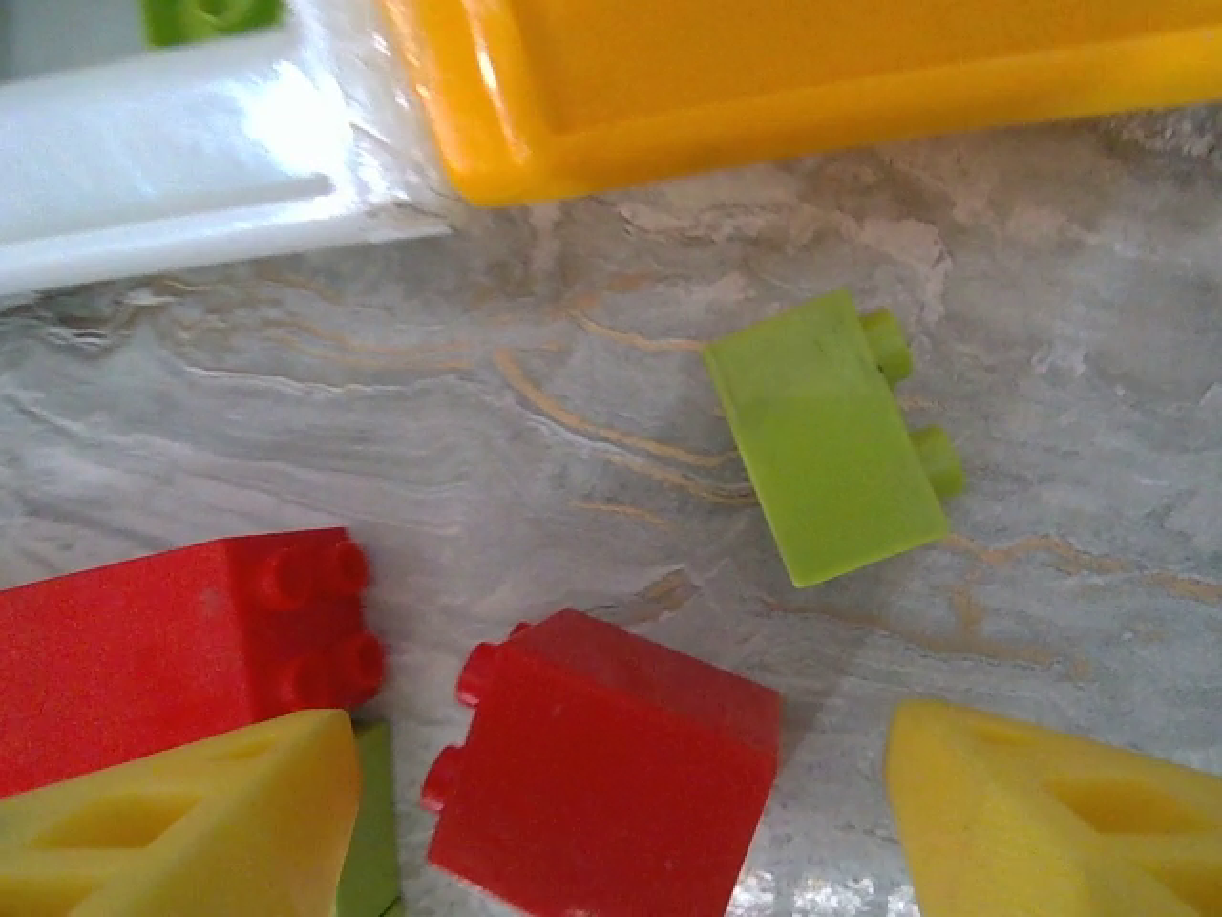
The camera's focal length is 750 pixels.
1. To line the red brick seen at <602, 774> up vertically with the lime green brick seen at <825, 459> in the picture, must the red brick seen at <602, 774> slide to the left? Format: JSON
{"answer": "no"}
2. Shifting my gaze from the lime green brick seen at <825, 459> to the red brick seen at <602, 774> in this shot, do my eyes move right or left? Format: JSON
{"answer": "left"}
